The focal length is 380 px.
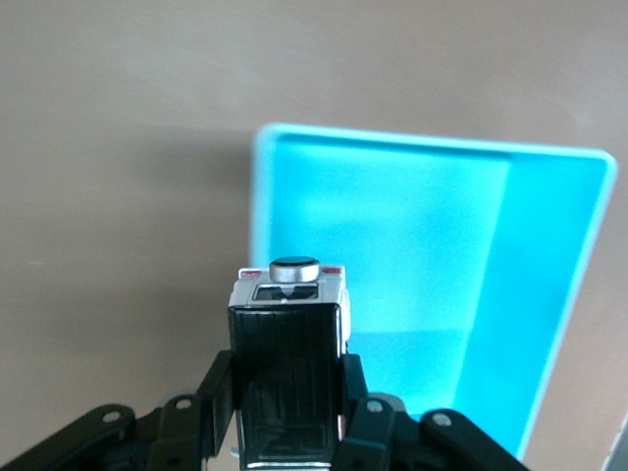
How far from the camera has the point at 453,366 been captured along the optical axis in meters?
0.42

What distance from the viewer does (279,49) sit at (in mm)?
300

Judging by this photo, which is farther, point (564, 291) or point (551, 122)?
point (551, 122)

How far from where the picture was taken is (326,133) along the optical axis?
12.82 inches

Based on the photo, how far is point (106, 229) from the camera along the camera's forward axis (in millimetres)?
323

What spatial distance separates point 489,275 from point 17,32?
44.5 cm

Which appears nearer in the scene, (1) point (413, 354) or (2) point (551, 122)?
(2) point (551, 122)

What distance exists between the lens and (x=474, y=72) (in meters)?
0.33

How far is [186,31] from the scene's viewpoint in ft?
0.94

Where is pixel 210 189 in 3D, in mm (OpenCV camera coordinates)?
(-91, -40, 326)

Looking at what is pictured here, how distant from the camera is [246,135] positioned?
0.32 m

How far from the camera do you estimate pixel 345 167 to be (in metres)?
0.33

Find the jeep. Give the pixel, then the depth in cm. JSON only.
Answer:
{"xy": [290, 378], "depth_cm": 14.9}

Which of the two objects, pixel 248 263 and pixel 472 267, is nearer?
pixel 248 263

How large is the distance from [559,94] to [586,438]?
1.435 ft

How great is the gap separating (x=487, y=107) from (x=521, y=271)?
5.94 inches

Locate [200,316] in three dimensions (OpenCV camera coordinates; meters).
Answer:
(-0.110, 0.076, 0.361)

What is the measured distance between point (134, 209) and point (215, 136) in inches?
3.66
